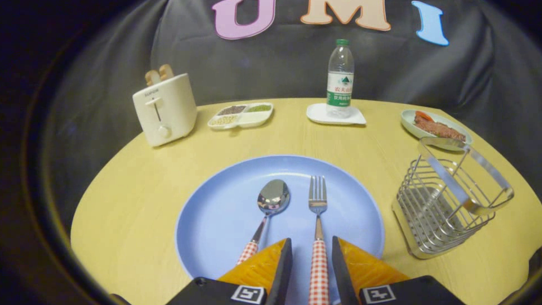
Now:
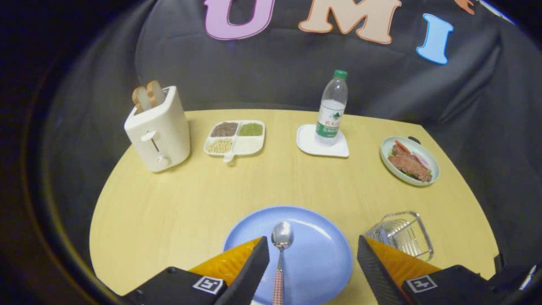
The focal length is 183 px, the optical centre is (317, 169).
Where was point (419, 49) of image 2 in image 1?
[419, 33]
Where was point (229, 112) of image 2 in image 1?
[238, 102]
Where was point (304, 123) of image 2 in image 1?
[315, 103]
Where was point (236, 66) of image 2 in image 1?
[245, 62]
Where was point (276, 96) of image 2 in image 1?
[287, 88]
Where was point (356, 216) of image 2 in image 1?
[381, 174]
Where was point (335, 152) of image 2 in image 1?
[350, 121]
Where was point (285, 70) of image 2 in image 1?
[293, 61]
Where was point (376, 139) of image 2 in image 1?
[395, 113]
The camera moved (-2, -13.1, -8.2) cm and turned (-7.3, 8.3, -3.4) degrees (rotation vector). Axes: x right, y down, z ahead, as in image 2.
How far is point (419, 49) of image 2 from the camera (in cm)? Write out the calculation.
Match in image 1: (419, 33)
Lens distortion: too large to triangulate
Depth by eye ≈ 52.7 cm
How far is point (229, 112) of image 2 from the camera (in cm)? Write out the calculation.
Match in image 1: (238, 102)
Lens distortion: too large to triangulate
Depth by eye ≈ 59.5 cm
